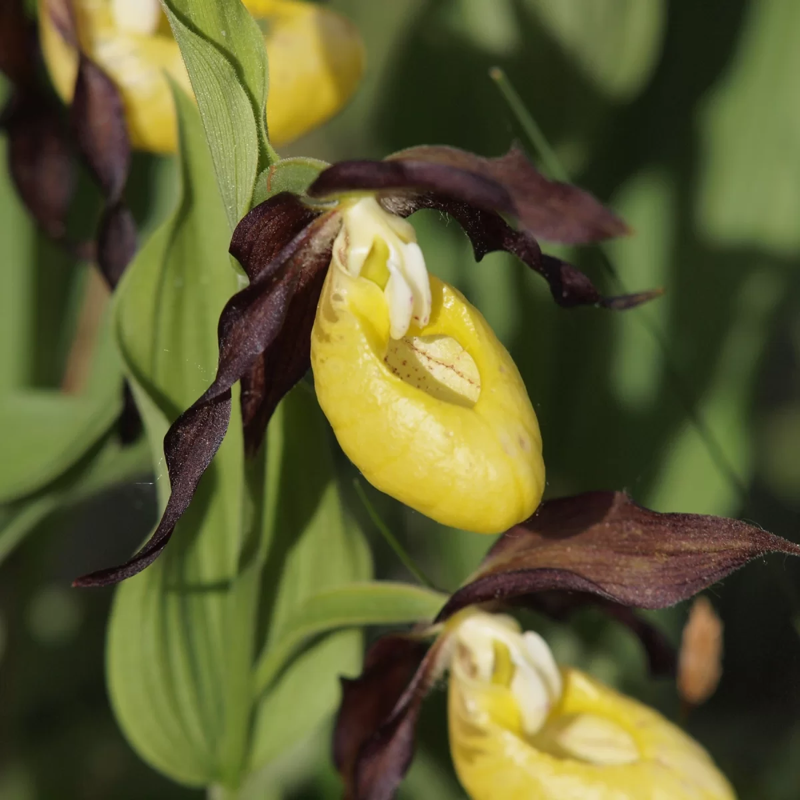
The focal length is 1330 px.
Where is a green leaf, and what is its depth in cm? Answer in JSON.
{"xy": [223, 523], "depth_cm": 15.7}
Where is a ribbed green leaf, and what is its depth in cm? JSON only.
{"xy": [301, 573], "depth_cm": 16.5}
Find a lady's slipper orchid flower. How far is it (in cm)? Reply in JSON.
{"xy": [389, 335], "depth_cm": 13.6}
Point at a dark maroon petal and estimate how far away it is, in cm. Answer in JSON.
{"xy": [233, 361], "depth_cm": 12.4}
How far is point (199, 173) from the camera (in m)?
0.15
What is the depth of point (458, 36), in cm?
19.5
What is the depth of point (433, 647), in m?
0.17
